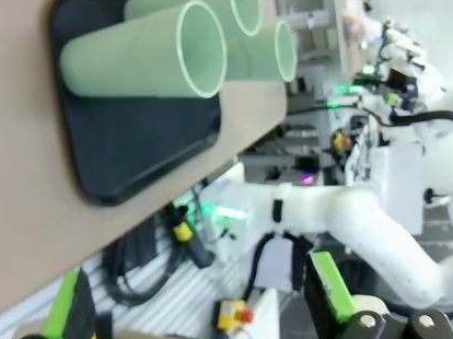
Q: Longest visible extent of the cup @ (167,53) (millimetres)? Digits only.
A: 169
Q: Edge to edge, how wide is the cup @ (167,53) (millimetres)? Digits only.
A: 73
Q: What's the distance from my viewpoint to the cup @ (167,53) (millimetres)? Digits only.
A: 321
